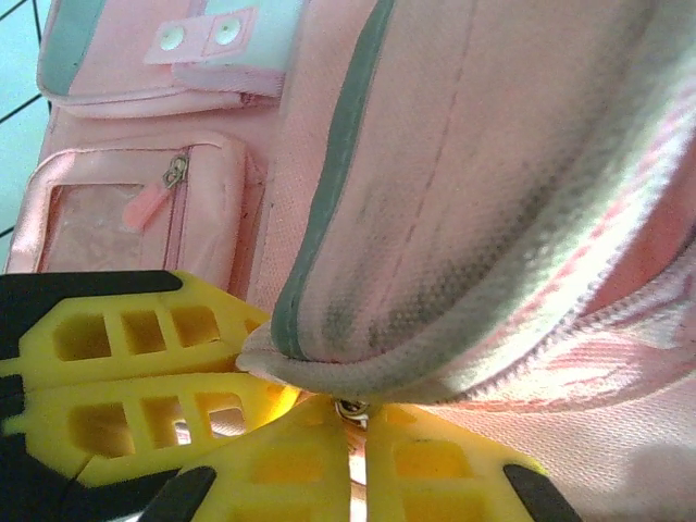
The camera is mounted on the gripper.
Operator: camera to the spot at (125, 319) distance pls
[cm]
Robot: 9.7 cm
Operator: How far does the spot at (153, 479) lie from the point of view of this shot in cm?
Robot: 8.4 cm
Operator: Is the spot at (44, 121) nearer to the point the photo was taken from than the spot at (221, 351)? Write 1 for yes and 0 for no.
Robot: 0
Operator: Tell me the distance from the viewpoint to the spot at (63, 303). [cm]
Robot: 9.1 cm
Operator: Any idea how far the spot at (153, 479) is from the spot at (143, 406) in cm?
Robot: 1.4 cm
Operator: please estimate depth for the spot at (143, 406)
[cm]
Robot: 8.8 cm
Operator: In the actual world, the spot at (221, 351) is how far from the spot at (44, 121) in cm?
Robot: 34.6 cm
